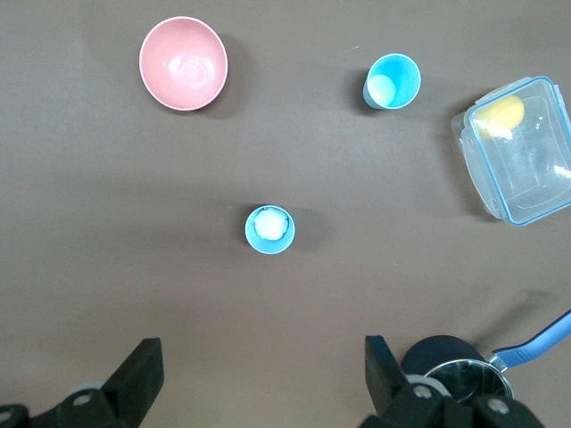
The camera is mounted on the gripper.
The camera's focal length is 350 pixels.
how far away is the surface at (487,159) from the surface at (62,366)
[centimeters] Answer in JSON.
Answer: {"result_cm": 84.4}
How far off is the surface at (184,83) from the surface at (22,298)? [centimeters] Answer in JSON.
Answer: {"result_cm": 50.1}
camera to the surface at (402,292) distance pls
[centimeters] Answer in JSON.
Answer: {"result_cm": 62.7}
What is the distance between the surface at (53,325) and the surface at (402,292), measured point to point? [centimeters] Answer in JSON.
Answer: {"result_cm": 66.0}
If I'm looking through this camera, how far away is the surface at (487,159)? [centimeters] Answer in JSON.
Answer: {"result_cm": 51.3}
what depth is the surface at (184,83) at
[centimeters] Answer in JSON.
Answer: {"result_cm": 55.8}
